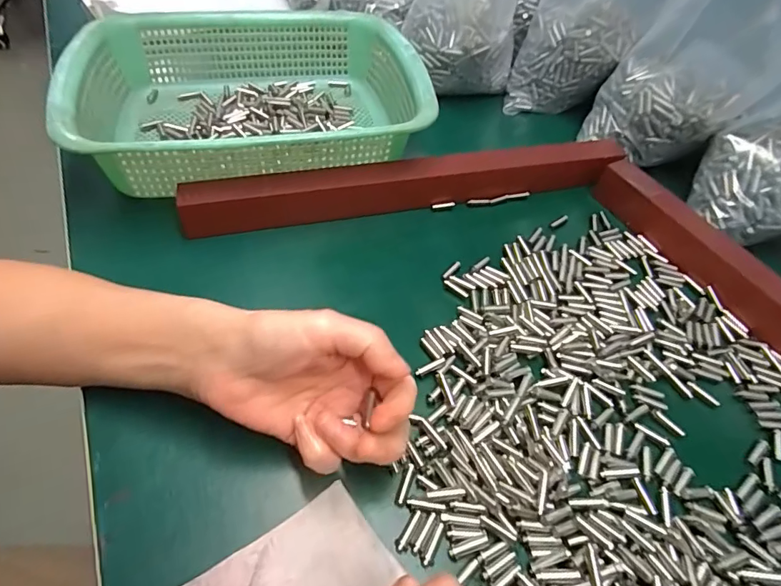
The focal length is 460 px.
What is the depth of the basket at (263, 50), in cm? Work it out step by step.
Endpoints: (46, 111), (436, 94)
Real size: about 37.1 cm
Size in the image = sqrt((436 - 46)^2 + (111 - 94)^2) = 390 px
Depth = focal length * real size / size in the image = 460 * 37.1 / 390 = 43.8 cm
